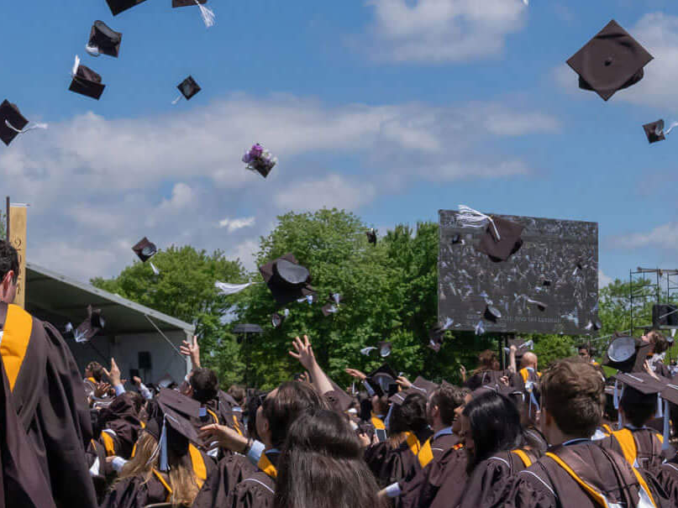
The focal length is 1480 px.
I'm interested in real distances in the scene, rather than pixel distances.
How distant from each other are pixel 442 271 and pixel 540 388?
81.6 ft

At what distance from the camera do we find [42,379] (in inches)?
187

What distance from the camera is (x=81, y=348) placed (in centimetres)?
3392

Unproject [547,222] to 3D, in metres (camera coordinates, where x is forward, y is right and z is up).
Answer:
(31.90, 4.47, 0.68)

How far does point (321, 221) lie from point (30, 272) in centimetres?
4385

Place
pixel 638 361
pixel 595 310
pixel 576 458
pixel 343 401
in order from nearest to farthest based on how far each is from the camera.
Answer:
pixel 576 458 → pixel 343 401 → pixel 638 361 → pixel 595 310

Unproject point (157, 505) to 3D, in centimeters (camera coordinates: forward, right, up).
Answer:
(650, -80, -110)

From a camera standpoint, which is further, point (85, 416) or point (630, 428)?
point (630, 428)

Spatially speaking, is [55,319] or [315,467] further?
[55,319]

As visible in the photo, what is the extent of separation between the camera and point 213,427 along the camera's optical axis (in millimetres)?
7341

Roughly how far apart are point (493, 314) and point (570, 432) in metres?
24.6

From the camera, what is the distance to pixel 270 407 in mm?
5685

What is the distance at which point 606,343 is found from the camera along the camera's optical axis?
121 ft

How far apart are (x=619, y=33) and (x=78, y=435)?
28.0 feet

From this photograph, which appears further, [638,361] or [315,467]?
[638,361]

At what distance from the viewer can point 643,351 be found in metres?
11.1

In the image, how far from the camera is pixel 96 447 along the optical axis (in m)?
9.26

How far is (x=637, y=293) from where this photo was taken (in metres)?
66.9

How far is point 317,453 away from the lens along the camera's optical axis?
13.3ft

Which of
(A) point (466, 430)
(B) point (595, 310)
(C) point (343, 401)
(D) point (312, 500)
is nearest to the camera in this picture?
(D) point (312, 500)

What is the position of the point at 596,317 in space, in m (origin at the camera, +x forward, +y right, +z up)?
(32.19, 5.54, -1.37)

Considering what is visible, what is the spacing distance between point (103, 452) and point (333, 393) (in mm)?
3537

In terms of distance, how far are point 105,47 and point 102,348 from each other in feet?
66.2
